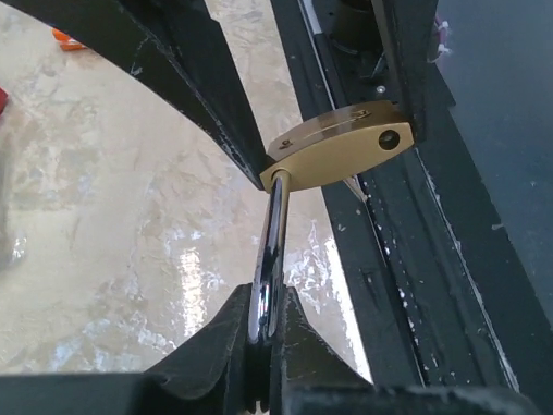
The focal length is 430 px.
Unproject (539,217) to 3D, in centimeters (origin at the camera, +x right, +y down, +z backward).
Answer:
(24.1, 0.9, -37.9)

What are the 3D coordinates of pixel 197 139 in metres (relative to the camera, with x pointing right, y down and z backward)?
(-0.081, -0.069, -0.443)

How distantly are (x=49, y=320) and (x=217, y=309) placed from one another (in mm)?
139

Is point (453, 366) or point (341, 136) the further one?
point (453, 366)

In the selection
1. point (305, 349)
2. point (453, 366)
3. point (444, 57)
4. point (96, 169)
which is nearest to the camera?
point (305, 349)

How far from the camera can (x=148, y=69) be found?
0.123m

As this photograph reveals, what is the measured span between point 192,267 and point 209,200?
0.224 feet

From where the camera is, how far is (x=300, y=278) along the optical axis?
36.3 centimetres

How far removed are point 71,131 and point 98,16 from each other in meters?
0.389

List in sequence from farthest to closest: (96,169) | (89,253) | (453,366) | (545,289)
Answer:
1. (96,169)
2. (89,253)
3. (545,289)
4. (453,366)

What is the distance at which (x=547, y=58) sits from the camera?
482mm

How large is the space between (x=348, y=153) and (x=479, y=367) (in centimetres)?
25.3

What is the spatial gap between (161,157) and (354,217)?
201mm

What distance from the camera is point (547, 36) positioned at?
1.641 ft

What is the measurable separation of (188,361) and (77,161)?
1.309ft

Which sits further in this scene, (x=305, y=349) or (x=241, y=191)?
(x=241, y=191)

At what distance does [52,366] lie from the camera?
33.2 cm

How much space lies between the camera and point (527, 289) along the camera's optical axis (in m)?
0.344

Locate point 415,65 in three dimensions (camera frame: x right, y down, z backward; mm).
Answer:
(42, -43, -129)

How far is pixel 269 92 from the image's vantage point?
0.475 metres

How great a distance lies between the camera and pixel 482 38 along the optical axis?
0.500m

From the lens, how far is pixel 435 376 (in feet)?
1.037

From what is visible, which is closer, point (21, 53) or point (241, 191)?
point (241, 191)
